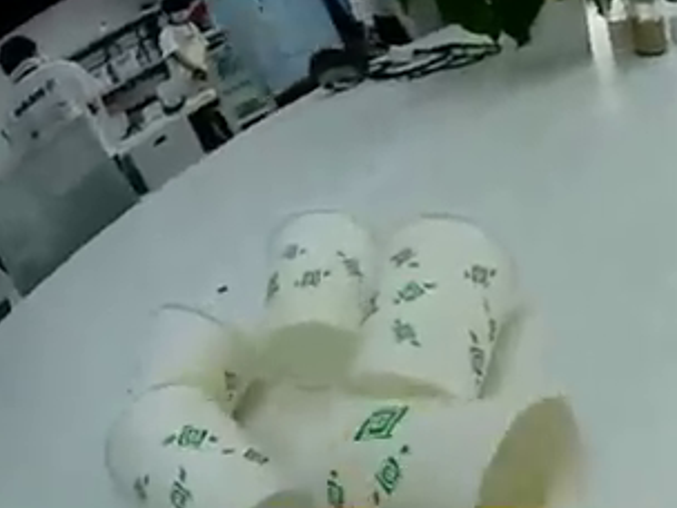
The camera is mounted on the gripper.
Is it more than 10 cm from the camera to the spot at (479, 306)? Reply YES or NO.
YES

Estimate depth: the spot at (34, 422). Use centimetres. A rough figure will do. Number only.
38

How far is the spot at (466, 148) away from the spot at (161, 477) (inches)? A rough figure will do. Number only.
16

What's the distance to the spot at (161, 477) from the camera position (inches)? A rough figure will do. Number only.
6

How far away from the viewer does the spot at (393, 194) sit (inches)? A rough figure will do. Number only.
17

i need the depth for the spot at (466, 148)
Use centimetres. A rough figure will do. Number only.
45

